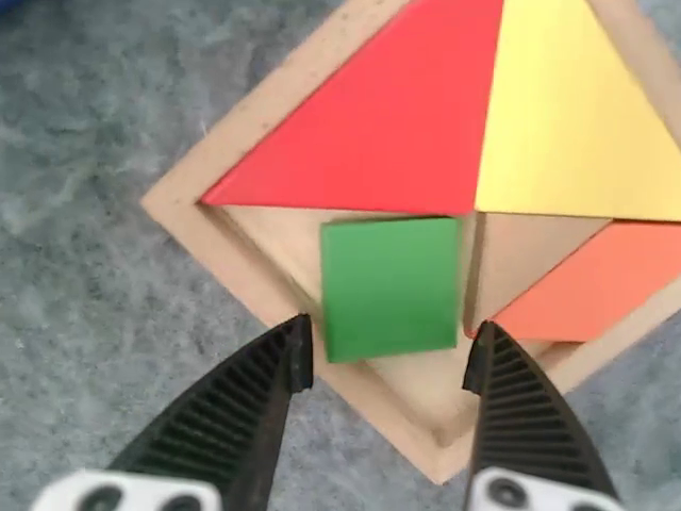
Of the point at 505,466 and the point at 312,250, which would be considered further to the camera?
the point at 312,250

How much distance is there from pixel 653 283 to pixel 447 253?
62mm

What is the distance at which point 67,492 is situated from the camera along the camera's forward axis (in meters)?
0.070

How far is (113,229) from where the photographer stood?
0.137 m

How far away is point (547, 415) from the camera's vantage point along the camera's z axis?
92 mm

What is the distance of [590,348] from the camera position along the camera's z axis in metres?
0.148

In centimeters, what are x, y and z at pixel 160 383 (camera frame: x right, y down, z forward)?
(-5.4, 4.1, 14.9)

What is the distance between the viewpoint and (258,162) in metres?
0.124

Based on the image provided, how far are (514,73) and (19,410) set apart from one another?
17.3cm

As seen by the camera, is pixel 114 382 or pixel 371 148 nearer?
pixel 371 148

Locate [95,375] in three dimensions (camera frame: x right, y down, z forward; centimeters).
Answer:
(-7.3, 3.8, 14.7)

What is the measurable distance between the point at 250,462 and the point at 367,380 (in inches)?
2.66

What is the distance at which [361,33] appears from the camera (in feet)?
0.388

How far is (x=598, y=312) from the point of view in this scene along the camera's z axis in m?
0.142

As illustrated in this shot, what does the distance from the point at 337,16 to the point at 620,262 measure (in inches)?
4.04

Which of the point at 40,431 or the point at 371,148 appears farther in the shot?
the point at 40,431

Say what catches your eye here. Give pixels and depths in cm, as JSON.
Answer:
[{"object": "square wooden tray", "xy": [267, 101], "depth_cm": 12.1}]

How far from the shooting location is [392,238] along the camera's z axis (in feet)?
0.434
